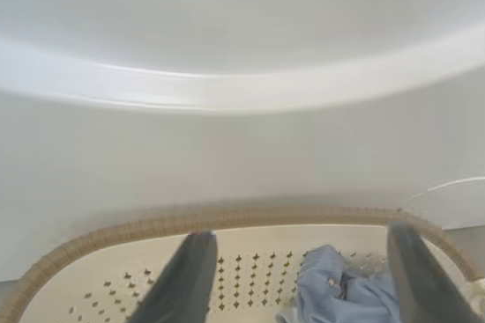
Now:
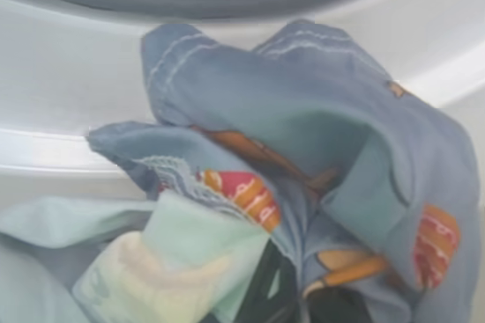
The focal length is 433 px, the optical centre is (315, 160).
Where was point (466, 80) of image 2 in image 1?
out of view
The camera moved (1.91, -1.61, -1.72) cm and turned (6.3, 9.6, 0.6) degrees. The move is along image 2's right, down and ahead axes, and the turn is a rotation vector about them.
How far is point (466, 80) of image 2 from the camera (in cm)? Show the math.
Same point in image 1: out of view, so can't triangulate
Depth by eye ≈ 23.7 cm
